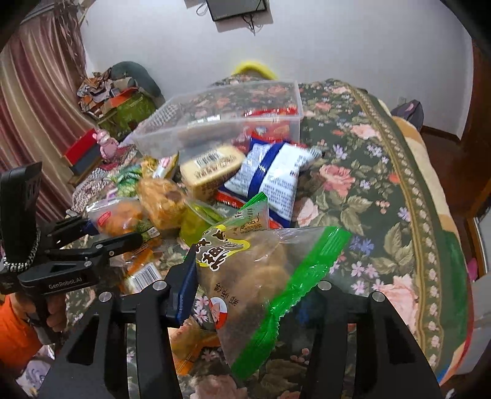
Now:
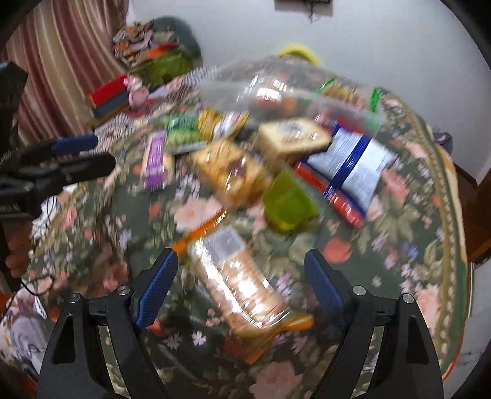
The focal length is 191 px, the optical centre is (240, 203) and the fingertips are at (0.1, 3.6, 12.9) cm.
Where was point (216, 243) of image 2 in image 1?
[140, 277]
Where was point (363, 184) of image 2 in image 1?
[277, 194]
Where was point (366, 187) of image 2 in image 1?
[280, 195]
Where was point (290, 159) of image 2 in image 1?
[208, 188]
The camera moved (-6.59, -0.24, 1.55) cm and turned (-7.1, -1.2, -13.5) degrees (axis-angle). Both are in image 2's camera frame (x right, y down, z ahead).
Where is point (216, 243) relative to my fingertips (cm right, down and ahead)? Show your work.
Same point in image 1: (140, 277)
Lens distortion: too large to triangulate
Depth ≈ 11.4 cm
Right of the camera = (x − centre x) × depth ÷ focal length = (216 − 240) × 11.4 ÷ 191 = -1.4 cm
Down from the camera = (y − centre y) × depth ÷ focal length = (243 − 203) × 11.4 ÷ 191 = 2.4 cm
From the fingertips = (right, down, depth) − fingertips = (-1.4, 2.4, 11.4) − (0.1, 3.6, 12.9) = (-1.5, -1.2, -1.5) cm
Between the fingers? maybe
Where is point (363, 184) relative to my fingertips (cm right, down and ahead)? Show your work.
Same point in image 1: (277, 194)
Lens distortion: too large to triangulate
Depth ≈ 13.1 cm
Right of the camera ≈ 10.1 cm
Down from the camera ≈ -1.5 cm
From the fingertips = (right, down, depth) − fingertips = (10.1, -1.5, 13.1) − (0.1, 3.6, 12.9) = (10.0, -5.1, 0.2) cm
Between the fingers? no
